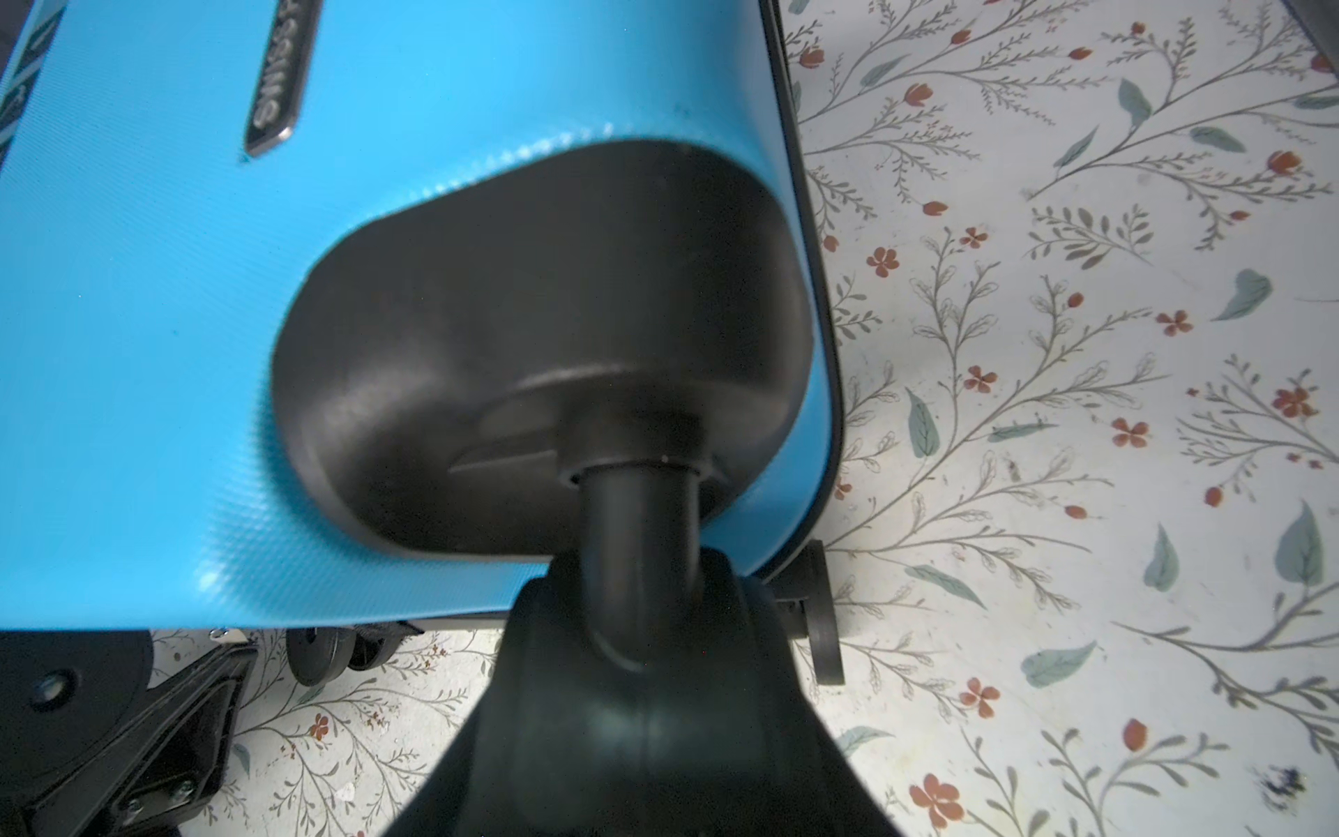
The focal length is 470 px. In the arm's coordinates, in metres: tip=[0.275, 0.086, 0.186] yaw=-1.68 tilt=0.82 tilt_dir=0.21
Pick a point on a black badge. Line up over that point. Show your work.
Black badge: pixel (272, 117)
Going straight down, the gripper lands at: (743, 606)
Error right in the image ≈ -0.051 m
Error up in the image ≈ 0.093 m
Image right, in the arm's axes = (cos(yaw), sin(yaw)) = (cos(-1.68), sin(-1.68)) = (-0.109, -0.994)
Image up, in the arm's axes = (-sin(yaw), cos(yaw)) = (0.994, -0.109)
Move = error right · image right + error up · image up = -0.051 · (-0.109, -0.994) + 0.093 · (0.994, -0.109) = (0.098, 0.041) m
New position = tip + move = (0.275, 0.086) + (0.098, 0.041) = (0.373, 0.127) m
Distance to move = √(0.098² + 0.041²) = 0.106 m
Lined up to begin with (within 0.02 m)? 0.106 ≥ 0.02, so no
